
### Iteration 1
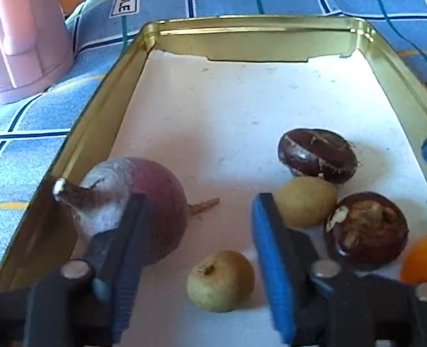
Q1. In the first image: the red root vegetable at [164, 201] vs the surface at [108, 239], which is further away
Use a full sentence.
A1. Between the red root vegetable at [164, 201] and the surface at [108, 239], the one lying at greater depth is the red root vegetable at [164, 201].


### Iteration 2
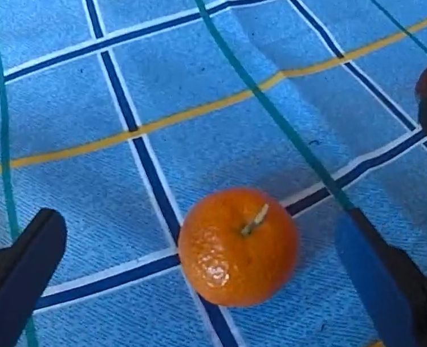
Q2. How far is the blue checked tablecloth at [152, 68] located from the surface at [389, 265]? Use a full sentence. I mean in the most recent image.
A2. The distance from the blue checked tablecloth at [152, 68] to the surface at [389, 265] is 7 inches.

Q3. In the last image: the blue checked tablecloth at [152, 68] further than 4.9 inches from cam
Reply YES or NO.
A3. YES


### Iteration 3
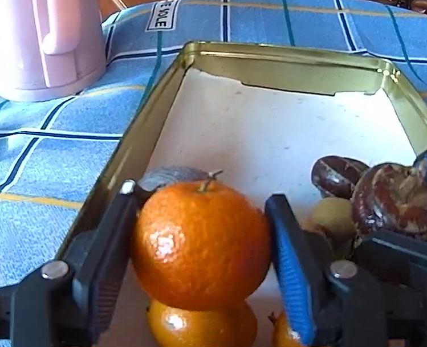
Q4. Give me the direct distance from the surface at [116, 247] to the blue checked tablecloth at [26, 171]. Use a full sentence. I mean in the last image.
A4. The Euclidean distance from the surface at [116, 247] to the blue checked tablecloth at [26, 171] measures 7 inches.

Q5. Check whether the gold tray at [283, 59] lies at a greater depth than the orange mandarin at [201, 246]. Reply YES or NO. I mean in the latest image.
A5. YES

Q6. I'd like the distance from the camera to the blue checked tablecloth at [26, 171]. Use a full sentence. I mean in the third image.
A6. The camera's distance to the blue checked tablecloth at [26, 171] comes out to 9 inches.

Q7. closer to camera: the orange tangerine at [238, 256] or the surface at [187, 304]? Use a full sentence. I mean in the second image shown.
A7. The nearer to the camera, of the orange tangerine at [238, 256] and the surface at [187, 304], is the orange tangerine at [238, 256].

